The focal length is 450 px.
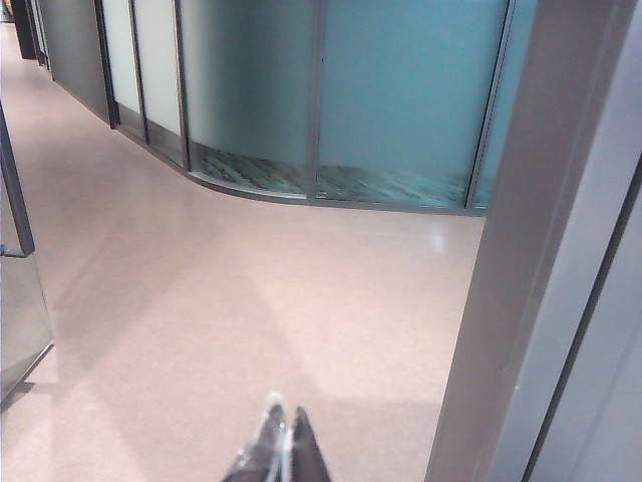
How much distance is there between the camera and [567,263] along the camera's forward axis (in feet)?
0.741

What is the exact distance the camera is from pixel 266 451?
87mm

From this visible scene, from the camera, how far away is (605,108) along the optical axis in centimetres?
19.3

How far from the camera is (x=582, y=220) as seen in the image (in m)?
0.216

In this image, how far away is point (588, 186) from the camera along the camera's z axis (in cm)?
20.8

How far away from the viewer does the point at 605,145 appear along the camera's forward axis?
20.0cm

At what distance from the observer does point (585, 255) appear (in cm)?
22.4

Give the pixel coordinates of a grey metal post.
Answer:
[532, 252]

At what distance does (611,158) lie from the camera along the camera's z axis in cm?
20.3

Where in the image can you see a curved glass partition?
[331,100]

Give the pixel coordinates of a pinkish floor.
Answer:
(232,302)
